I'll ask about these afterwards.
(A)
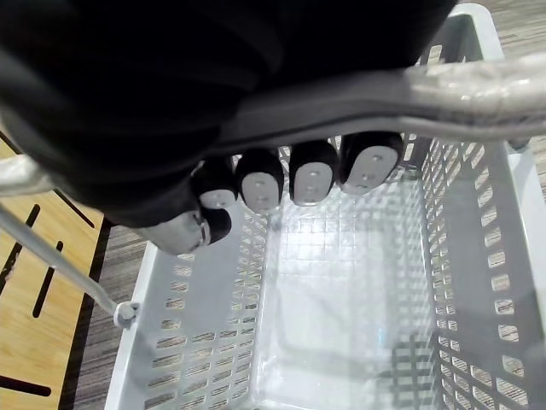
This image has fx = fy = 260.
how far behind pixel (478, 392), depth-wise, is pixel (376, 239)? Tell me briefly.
It's 15.8 cm deeper.
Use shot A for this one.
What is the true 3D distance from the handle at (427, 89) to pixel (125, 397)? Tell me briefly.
approx 22.9 cm
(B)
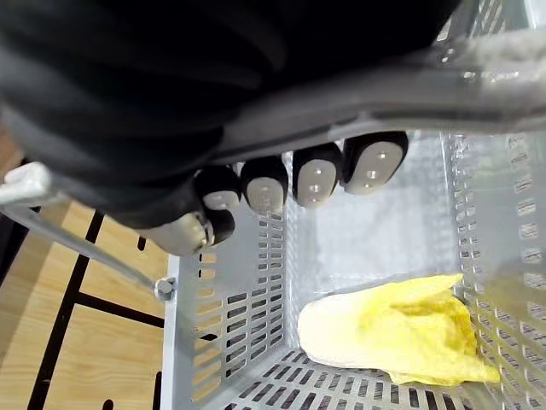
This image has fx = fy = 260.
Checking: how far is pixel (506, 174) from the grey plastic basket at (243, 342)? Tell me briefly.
Close to 26.3 cm.
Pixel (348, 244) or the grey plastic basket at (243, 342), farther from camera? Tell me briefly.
Pixel (348, 244) is deeper.
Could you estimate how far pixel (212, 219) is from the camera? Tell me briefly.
About 10.2 cm from the camera.
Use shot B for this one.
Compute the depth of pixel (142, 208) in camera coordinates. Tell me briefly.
7.0 cm, roughly.
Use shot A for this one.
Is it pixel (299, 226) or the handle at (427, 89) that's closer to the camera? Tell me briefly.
That's the handle at (427, 89).
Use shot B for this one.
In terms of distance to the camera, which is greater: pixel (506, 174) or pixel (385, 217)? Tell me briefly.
Looks like pixel (385, 217).
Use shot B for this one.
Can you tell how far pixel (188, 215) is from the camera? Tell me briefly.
8.5 cm.
